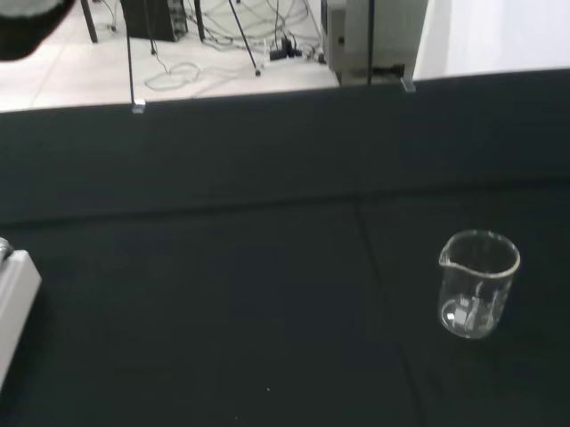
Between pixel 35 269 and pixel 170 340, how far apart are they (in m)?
0.197

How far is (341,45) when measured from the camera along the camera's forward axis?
2.395 m

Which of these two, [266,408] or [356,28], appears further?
[356,28]

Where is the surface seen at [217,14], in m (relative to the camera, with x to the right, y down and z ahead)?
(-0.437, -1.255, 3.430)

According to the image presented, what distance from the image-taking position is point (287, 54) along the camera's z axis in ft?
9.481

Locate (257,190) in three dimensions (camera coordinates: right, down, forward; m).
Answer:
(-0.043, -0.034, 0.787)

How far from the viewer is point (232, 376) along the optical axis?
551 millimetres

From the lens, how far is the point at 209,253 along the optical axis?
0.690m

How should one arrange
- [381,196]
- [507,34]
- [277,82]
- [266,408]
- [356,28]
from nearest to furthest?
[266,408]
[381,196]
[507,34]
[356,28]
[277,82]

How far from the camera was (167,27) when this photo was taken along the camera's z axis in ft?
10.108

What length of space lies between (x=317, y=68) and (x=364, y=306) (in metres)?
2.348

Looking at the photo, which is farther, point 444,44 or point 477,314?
point 444,44

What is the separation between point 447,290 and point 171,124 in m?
0.575

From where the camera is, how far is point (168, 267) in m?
0.674

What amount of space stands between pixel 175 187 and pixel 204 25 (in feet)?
9.014

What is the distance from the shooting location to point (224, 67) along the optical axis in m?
2.859

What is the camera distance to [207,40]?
3.120 m

